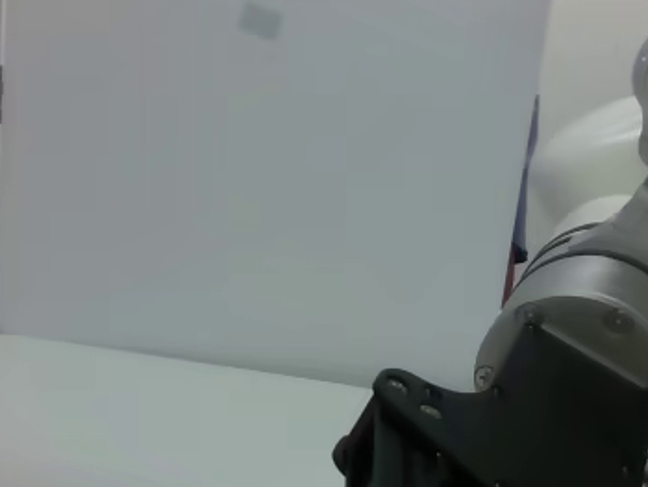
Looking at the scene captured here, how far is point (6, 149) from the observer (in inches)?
34.96

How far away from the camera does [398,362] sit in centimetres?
87.8

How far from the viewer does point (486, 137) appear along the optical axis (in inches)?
33.17

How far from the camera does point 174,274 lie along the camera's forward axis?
890 millimetres

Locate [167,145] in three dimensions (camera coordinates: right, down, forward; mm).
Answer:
(-121, -77, 873)

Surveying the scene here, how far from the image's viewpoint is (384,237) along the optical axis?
863mm

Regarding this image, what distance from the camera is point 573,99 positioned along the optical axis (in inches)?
66.59

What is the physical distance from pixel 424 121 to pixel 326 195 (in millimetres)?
90

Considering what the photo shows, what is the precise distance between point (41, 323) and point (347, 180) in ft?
0.914

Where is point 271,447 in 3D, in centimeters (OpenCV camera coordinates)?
(-3.4, 13.3, 73.0)

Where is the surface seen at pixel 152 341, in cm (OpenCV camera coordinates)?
(-13.8, 7.9, 90.3)

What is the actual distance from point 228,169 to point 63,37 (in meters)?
0.163

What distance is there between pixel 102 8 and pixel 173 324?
0.252m

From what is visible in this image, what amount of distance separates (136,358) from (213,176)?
0.517ft

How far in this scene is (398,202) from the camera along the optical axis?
85.8cm

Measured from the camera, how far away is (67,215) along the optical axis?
2.930 ft

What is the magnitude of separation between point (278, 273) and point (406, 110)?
0.515ft

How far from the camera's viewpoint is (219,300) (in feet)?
2.918
